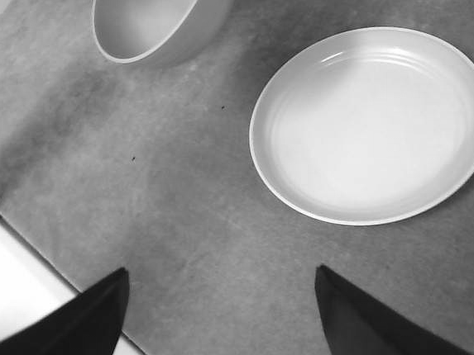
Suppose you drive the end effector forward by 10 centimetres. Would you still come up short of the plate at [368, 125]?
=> yes
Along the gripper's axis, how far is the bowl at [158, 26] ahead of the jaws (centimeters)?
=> 29.4
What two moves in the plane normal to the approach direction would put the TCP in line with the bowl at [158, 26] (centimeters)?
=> left: 6.2, up: 8.8
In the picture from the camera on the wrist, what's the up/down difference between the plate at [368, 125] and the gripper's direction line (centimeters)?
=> up: 0.2
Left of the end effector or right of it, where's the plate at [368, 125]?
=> right
